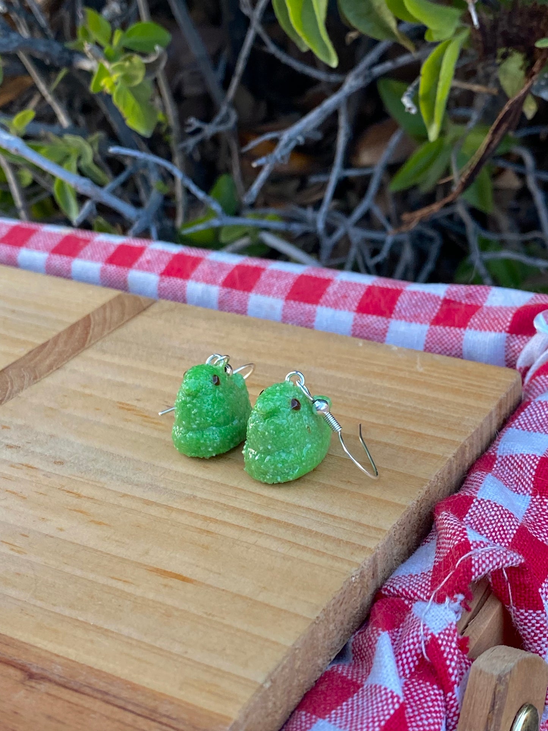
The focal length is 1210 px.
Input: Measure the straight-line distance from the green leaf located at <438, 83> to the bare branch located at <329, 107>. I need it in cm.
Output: 5.8
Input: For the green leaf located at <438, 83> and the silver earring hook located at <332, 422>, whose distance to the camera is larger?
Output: green leaf
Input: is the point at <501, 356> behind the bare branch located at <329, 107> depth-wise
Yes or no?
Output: No.
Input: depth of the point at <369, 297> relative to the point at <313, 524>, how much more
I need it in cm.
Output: 8.1
